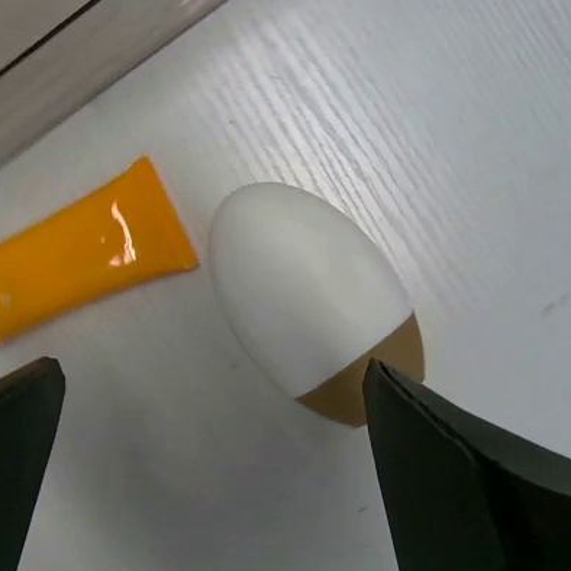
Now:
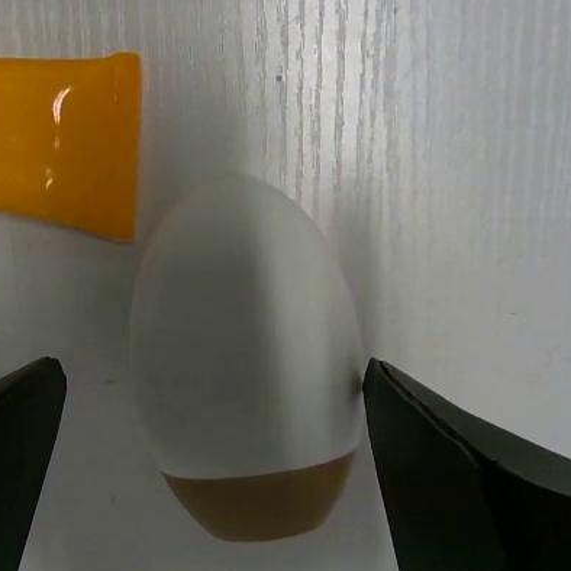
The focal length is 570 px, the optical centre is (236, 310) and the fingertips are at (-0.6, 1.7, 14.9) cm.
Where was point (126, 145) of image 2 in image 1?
[163, 211]
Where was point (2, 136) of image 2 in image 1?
[93, 245]
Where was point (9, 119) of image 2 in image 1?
[92, 233]
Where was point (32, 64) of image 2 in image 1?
[89, 198]
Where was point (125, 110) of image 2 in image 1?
[153, 189]
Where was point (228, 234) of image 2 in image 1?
[250, 223]
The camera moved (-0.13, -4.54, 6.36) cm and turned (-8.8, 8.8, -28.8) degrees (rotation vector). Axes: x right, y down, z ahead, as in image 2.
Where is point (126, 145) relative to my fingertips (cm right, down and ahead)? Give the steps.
Match in image 1: (163, 211)
Lens distortion: small
Corrected for the turn = (163, 211) rotated by (8.8, -8.8, 28.8) degrees = (154, 70)
Disparity in y = 70 − 145 = -75 px
Pixels from centre = 70 − 310 = -240 px
Depth = (focal length × move down − pixels from centre × move ahead) ÷ disparity = (570 × (-4.54) − (-240) × 6.36) ÷ (-75) = (-2587.8 − (-1526.4)) ÷ (-75) = -1061.4 ÷ (-75) = 14.2 cm
Right of the camera = (x − centre x) × depth ÷ focal length = (126 − 236) × 14.2 ÷ 570 = -2.7 cm
Down from the camera = (y − centre y) × depth ÷ focal length = (145 − 310) × 14.2 ÷ 570 = -4.1 cm
Offset = (right, down, depth) − fingertips = (-2.7, -4.1, 14.2) − (-0.6, 1.7, 14.9) = (-2.1, -5.8, -0.7) cm
Between the fingers? no
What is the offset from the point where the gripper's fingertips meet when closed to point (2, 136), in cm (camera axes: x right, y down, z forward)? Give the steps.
Match in image 1: (93, 245)
Lens distortion: small
Corrected for the turn = (93, 245) rotated by (8.8, -8.8, 28.8) degrees = (69, 62)
Disparity in y = 62 − 136 = -74 px
Pixels from centre = 62 − 310 = -248 px
Depth = (focal length × move down − pixels from centre × move ahead) ÷ disparity = (570 × (-4.54) − (-248) × 6.36) ÷ (-74) = (-2587.8 − (-1577.28)) ÷ (-74) = -1010.52 ÷ (-74) = 13.7 cm
Right of the camera = (x − centre x) × depth ÷ focal length = (2 − 236) × 13.7 ÷ 570 = -5.6 cm
Down from the camera = (y − centre y) × depth ÷ focal length = (136 − 310) × 13.7 ÷ 570 = -4.2 cm
Offset = (right, down, depth) − fingertips = (-5.6, -4.2, 13.7) − (-0.6, 1.7, 14.9) = (-5.0, -5.9, -1.2) cm
Between the fingers? no
